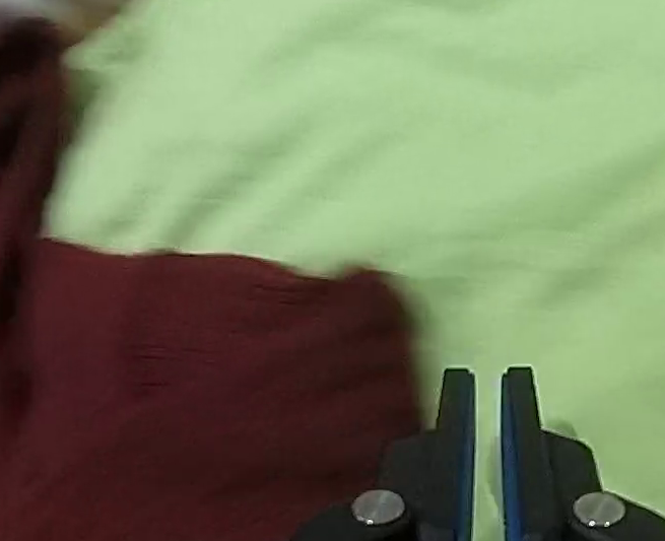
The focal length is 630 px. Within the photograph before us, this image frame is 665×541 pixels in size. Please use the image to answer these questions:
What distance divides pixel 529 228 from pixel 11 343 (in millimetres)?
238

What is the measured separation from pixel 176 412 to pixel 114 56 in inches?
9.63

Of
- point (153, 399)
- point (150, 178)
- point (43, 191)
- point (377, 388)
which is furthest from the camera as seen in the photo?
point (43, 191)

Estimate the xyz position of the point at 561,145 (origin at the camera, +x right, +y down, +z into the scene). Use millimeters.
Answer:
(61, -34, 157)

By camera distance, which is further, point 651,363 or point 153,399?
point 153,399

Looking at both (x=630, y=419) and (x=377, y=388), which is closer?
(x=630, y=419)

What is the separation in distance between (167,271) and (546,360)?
13.3 cm

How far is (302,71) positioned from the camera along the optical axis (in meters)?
0.223

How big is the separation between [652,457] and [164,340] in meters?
0.150

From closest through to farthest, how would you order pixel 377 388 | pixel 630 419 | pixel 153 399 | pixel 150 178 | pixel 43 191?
1. pixel 630 419
2. pixel 377 388
3. pixel 153 399
4. pixel 150 178
5. pixel 43 191

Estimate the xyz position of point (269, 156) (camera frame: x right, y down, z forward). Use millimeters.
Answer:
(-22, -38, 213)

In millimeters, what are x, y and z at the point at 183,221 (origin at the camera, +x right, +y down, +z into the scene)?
(-56, -17, 228)

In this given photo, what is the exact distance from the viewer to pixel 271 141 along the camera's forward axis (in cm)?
21.5

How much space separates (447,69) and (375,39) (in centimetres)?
3.6

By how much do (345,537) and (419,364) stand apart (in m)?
0.084

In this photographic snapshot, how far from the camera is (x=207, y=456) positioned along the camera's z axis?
0.174 metres

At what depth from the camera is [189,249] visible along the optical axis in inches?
8.80

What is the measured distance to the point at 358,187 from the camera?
0.188 m

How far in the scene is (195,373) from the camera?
190 millimetres

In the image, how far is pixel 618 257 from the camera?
0.447 feet

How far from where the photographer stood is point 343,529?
77mm

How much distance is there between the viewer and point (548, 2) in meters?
0.180

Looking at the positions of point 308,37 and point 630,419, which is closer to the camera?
point 630,419
